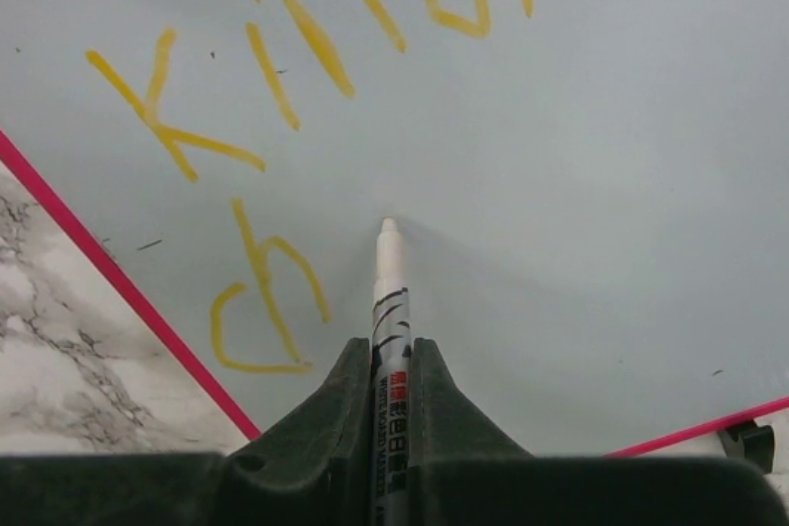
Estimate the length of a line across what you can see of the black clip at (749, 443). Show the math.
Real size ≈ 2.5 cm
Edges: (718, 433), (772, 451)
Size in the image = sqrt((772 - 718)^2 + (451 - 433)^2) = 57 px
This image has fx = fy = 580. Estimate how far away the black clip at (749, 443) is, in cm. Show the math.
Distance from the camera = focal length * real size / size in the image = 580 * 2.5 / 57 = 25.4 cm
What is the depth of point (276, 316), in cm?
20.6
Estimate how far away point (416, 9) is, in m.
0.154
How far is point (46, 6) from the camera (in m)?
0.148
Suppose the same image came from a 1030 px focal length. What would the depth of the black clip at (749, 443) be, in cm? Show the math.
Distance from the camera = focal length * real size / size in the image = 1030 * 2.5 / 57 = 45.2 cm
